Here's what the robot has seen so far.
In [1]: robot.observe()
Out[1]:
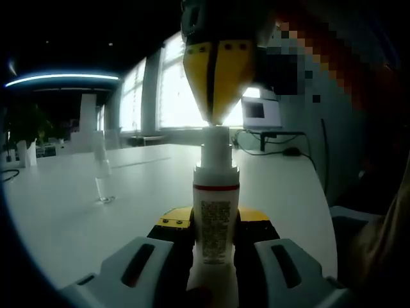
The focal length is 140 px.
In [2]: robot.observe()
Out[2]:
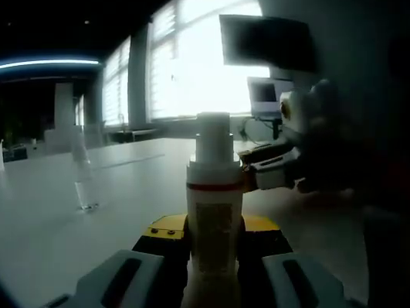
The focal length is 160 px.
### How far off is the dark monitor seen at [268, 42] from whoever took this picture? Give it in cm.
75.9

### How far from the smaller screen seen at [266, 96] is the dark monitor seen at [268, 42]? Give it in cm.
34.4

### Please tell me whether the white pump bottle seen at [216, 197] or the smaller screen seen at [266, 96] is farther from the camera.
smaller screen

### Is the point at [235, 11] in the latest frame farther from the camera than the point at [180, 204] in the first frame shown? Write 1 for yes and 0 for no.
1

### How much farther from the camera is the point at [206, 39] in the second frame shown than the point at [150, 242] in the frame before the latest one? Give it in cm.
137.9

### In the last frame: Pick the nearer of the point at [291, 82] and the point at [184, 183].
point at [184, 183]

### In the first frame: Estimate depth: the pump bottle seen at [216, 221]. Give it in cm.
7.6

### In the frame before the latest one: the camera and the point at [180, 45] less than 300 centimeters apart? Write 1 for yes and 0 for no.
1

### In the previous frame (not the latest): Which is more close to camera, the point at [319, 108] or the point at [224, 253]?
point at [224, 253]

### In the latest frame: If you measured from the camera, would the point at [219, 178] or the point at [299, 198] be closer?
point at [219, 178]

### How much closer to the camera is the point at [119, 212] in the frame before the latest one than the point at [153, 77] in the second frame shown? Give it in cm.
191.3

